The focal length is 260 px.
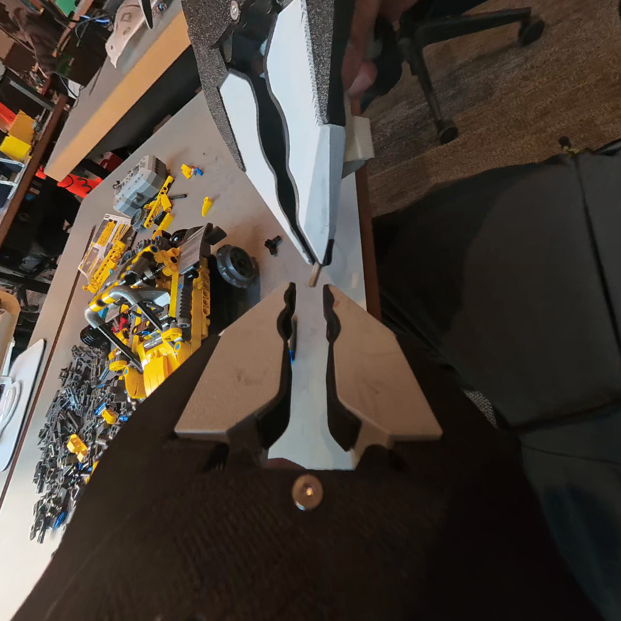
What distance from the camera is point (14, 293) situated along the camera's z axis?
8.476 feet

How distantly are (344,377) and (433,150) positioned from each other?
1.150 m

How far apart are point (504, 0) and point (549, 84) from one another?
1.597 feet

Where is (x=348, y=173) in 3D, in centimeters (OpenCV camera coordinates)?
(2.1, -7.5, 14.2)

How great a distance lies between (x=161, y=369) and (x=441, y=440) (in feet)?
0.606

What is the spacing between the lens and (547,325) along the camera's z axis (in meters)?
0.195

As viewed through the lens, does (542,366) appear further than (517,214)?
No

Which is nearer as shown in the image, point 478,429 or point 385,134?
point 478,429

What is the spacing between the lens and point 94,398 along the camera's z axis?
317mm

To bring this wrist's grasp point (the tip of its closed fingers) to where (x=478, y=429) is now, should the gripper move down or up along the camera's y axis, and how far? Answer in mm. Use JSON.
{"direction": "down", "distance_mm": 44}

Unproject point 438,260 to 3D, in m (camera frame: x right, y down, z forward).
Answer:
(0.126, -0.049, 0.256)

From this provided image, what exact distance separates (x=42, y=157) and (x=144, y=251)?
209.4 centimetres

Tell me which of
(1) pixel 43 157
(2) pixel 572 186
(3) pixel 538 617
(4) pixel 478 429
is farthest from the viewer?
(1) pixel 43 157

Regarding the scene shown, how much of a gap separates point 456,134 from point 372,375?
3.776 ft

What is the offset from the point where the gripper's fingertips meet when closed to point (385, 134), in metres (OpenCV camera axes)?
(0.316, -0.725, 0.940)

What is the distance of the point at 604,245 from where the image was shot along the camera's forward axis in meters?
0.184

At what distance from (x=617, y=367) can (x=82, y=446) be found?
49.5 centimetres

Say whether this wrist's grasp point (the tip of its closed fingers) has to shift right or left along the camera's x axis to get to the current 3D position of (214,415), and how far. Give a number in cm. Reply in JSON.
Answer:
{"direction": "left", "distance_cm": 2.5}

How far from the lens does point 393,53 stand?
17.2cm

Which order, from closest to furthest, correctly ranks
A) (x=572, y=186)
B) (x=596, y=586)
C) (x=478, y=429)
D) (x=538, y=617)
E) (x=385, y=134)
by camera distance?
(x=538, y=617) < (x=478, y=429) < (x=596, y=586) < (x=572, y=186) < (x=385, y=134)

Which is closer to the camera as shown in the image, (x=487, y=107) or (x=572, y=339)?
(x=572, y=339)

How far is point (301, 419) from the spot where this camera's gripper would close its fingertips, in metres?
0.091

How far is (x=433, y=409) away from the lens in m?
0.069

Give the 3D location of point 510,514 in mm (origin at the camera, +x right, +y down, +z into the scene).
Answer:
(38, 39, 50)

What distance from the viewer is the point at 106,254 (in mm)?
457

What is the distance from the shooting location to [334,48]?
0.308 feet

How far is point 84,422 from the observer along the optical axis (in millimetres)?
326
